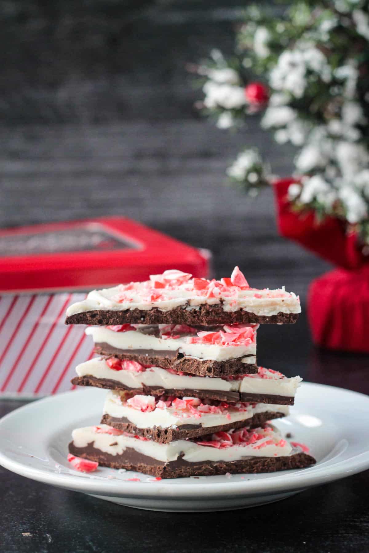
sensor-to-peppermint bark piece at (190, 453) distance: 489 millimeters
the point at (1, 369) depth estimate: 661 millimeters
the stack of peppermint bark at (185, 378) camera distance: 496 millimeters
the point at (270, 464) camera depth: 496 millimeters
